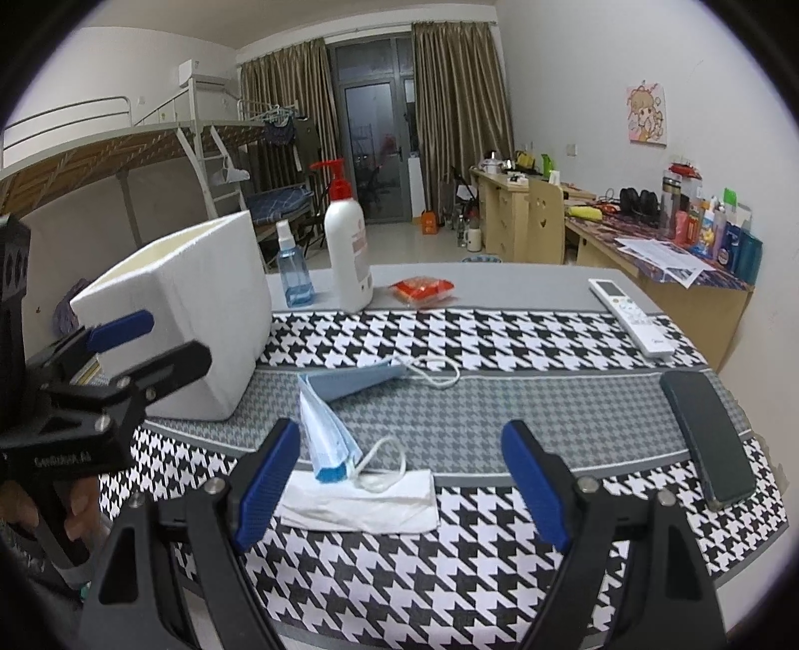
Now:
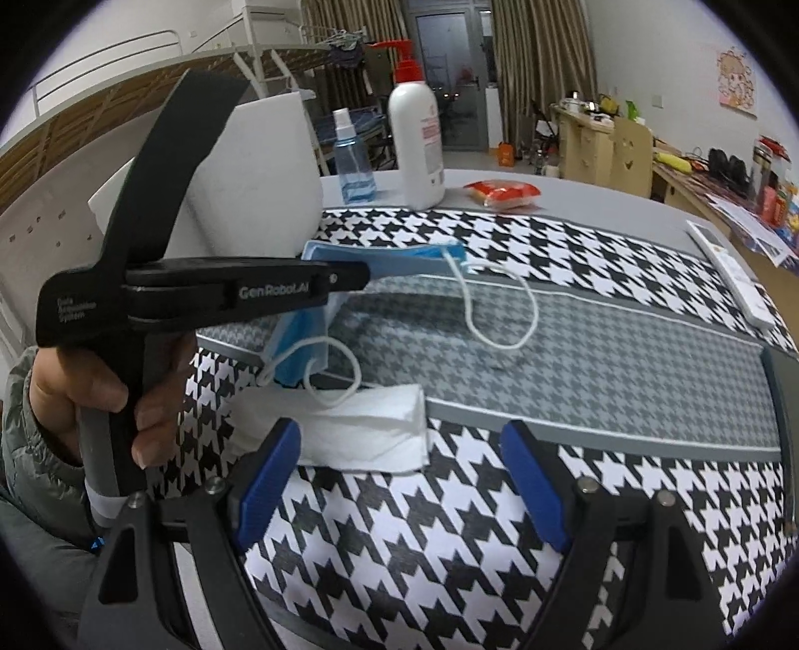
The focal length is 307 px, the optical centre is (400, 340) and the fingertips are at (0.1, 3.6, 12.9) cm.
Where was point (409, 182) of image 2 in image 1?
[343, 289]
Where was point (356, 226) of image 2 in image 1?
[302, 331]
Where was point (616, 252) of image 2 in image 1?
[519, 328]
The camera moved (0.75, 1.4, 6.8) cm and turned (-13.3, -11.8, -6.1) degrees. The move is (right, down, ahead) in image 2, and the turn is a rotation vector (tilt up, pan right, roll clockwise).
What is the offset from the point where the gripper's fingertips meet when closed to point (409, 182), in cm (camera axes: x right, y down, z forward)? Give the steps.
In image 1: (343, 289)
Lens distortion: too large to triangulate
Depth ≈ 29.9 cm
Right of the camera ≈ 1.0 cm
Down from the camera ≈ -17.0 cm
From the fingertips = (right, down, depth) − fingertips = (1.0, -17.0, 29.9) − (0.1, 3.6, 12.9) = (0.9, -20.6, 17.0) cm
Would closing now pinch that exact spot? no
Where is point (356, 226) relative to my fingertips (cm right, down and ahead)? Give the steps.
In image 1: (302, 331)
Lens distortion: too large to triangulate
Depth ≈ 31.7 cm
Right of the camera ≈ -4.8 cm
Down from the camera ≈ -12.5 cm
From the fingertips = (right, down, depth) − fingertips = (-4.8, -12.5, 31.7) − (0.1, 3.6, 12.9) = (-4.9, -16.1, 18.8) cm
Would closing now pinch that exact spot? no
